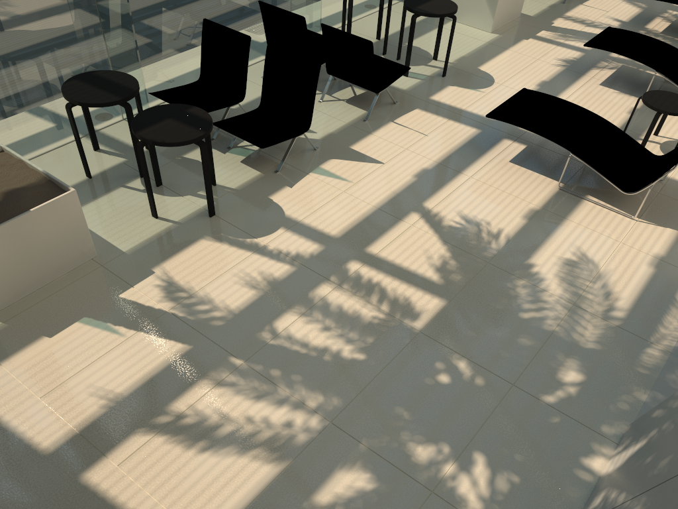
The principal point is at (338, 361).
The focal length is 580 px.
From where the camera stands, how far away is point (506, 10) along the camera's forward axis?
28.9ft

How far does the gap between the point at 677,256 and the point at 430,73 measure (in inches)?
164

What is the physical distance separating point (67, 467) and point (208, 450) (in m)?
0.86

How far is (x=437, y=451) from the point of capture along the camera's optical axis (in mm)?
3848

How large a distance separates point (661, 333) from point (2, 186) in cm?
535

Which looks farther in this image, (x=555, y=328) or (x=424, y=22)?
(x=424, y=22)

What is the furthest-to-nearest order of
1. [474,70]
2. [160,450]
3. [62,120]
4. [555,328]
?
[474,70] > [62,120] > [555,328] > [160,450]

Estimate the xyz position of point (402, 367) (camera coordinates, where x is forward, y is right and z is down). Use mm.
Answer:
(4310, 472, 41)

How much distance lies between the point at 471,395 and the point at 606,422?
3.13 ft

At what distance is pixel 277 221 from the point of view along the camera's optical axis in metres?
5.39

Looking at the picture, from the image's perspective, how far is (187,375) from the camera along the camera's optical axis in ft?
13.6

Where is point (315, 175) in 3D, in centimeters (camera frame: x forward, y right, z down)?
(594, -24, -192)

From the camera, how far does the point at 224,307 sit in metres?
4.62

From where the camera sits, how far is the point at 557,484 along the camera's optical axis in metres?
3.74

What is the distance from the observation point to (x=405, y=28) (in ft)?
28.6

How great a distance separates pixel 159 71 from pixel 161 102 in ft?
1.11

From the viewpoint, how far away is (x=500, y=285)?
4.98 metres

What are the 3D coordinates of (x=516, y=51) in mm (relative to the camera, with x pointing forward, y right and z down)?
(8370, 2568, -4500)

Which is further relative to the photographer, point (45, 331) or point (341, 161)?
point (341, 161)

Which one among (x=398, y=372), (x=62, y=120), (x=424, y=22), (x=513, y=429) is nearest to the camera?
(x=513, y=429)

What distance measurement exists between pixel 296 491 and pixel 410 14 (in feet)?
27.8

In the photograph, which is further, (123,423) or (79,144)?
(79,144)

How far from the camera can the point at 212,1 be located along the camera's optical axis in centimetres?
660
